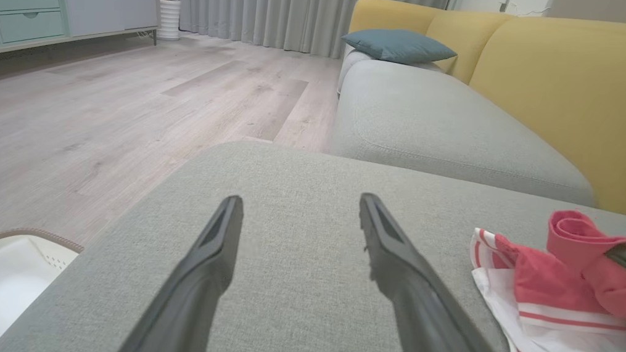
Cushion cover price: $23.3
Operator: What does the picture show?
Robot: An open gripper is over a grey upholstered seat with red and white fabric on it, with a yellow-backed sofa, a blue-green pillow and a wood-look floor beyond.
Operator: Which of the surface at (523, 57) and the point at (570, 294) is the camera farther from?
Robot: the surface at (523, 57)
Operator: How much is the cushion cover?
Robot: The cushion cover costs $23.3.
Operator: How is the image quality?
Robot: The scene is evenly lit, but the image is slightly soft and the gripper fingers are blurry.
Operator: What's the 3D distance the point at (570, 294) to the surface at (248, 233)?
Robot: 27.2 cm
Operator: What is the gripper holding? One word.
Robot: Nothing
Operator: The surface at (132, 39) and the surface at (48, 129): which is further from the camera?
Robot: the surface at (132, 39)
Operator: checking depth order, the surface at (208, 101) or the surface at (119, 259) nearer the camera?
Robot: the surface at (119, 259)
